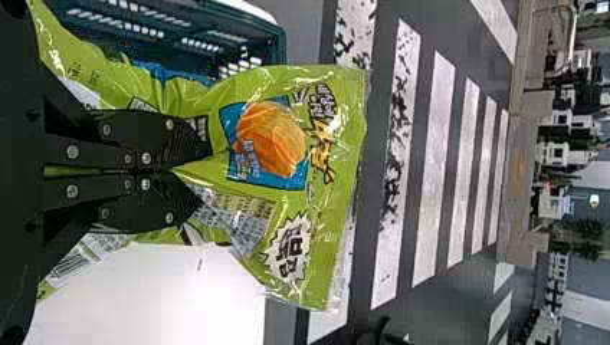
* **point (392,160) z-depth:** 245.0 centimetres.
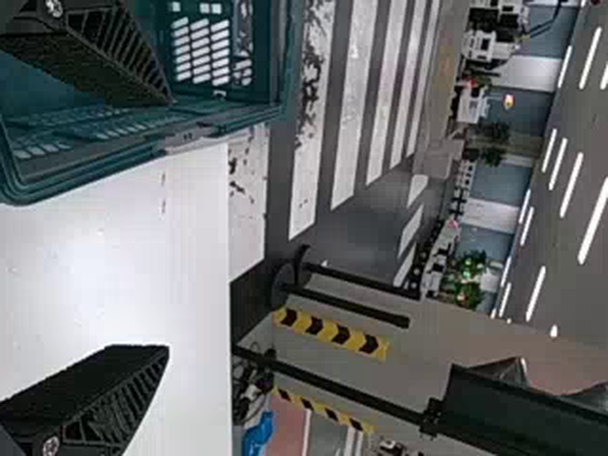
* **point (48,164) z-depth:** 23.9 centimetres.
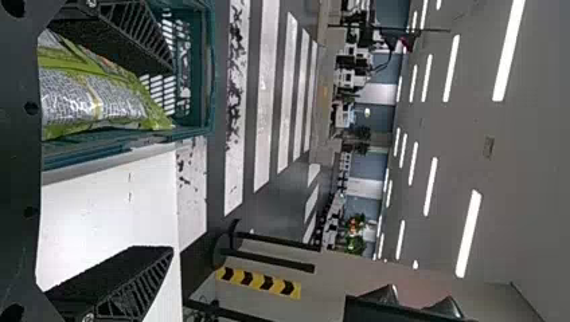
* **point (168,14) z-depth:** 46.2 centimetres.
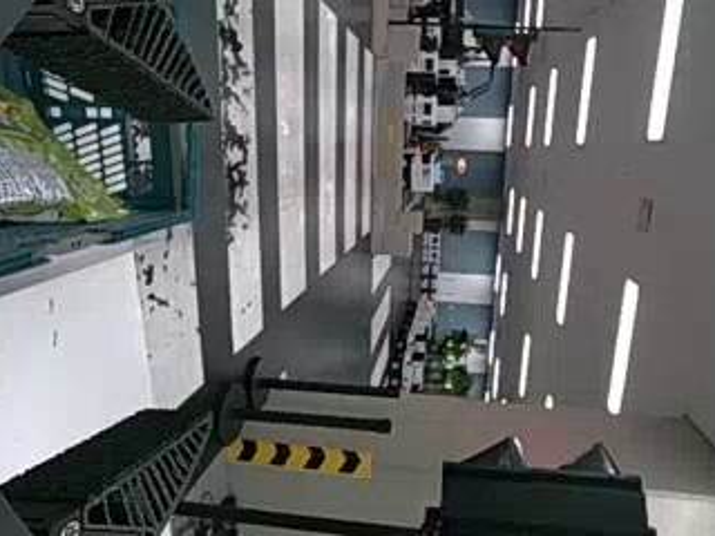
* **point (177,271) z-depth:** 212.8 centimetres.
